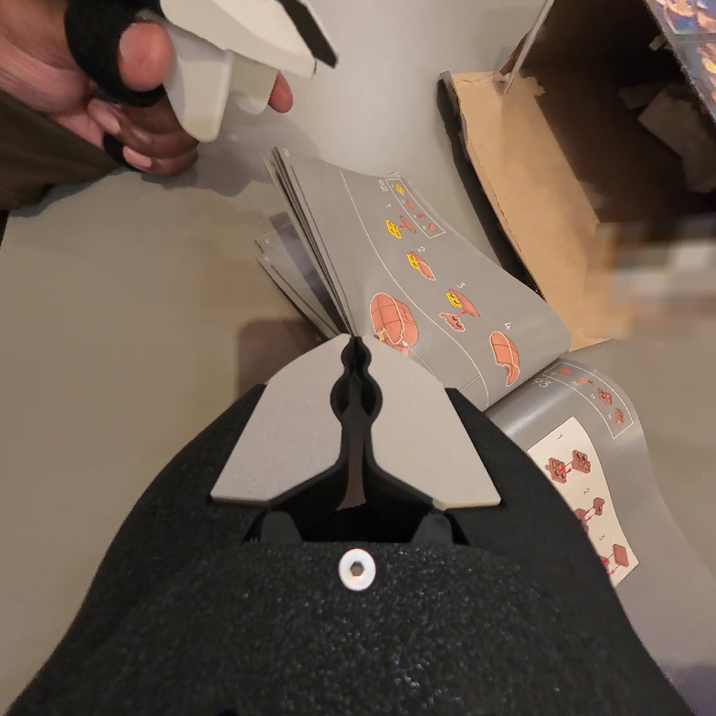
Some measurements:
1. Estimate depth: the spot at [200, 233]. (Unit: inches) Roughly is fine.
Roughly 8 in from the viewpoint.
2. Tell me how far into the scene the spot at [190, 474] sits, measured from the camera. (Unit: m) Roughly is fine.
0.07 m or so.
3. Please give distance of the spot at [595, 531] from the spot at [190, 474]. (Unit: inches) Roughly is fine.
About 9 in, straight-line.
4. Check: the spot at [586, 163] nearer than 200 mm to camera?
No.
